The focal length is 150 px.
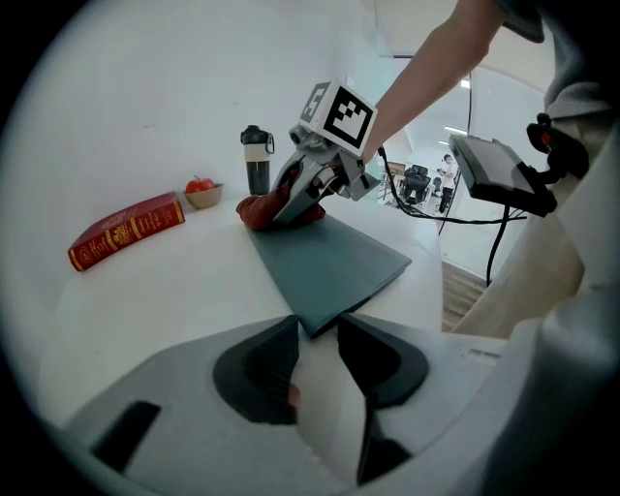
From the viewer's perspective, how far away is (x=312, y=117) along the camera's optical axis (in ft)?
0.408

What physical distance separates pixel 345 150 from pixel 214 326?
217mm

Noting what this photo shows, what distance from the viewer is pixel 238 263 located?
174mm

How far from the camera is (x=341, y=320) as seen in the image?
0.098 m

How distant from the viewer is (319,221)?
0.258m

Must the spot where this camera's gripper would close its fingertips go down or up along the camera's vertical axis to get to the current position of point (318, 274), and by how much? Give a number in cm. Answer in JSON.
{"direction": "up", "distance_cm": 2.4}

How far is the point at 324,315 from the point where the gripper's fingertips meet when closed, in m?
0.013

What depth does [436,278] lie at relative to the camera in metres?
0.164

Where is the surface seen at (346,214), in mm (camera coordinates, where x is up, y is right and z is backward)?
(77, 81, -339)

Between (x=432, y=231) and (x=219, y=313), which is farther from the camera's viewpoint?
(x=432, y=231)

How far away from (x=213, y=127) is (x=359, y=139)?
1.591ft

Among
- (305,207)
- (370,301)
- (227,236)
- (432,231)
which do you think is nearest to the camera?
(370,301)

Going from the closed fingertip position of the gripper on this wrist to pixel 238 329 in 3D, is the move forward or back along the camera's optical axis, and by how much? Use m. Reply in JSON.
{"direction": "back", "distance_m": 0.031}

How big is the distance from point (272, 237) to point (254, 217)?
39mm

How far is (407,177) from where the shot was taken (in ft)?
9.641

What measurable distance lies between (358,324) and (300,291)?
67mm

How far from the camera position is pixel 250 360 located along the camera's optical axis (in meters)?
0.055

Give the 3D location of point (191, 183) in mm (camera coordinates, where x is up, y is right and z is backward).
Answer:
(164, -315, -297)

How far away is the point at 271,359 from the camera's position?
72 millimetres

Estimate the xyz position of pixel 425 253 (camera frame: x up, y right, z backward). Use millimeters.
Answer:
(-12, 197, -217)

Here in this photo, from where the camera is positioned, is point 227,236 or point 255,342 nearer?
point 255,342

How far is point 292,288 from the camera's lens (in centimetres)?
14.0

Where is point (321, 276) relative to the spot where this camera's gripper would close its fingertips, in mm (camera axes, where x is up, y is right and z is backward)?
(22, 1, -39)

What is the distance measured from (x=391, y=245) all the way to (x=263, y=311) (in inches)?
8.54

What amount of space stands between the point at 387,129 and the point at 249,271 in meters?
0.259

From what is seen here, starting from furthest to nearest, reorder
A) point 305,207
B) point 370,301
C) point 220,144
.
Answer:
1. point 220,144
2. point 305,207
3. point 370,301

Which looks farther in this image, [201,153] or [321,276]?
[201,153]
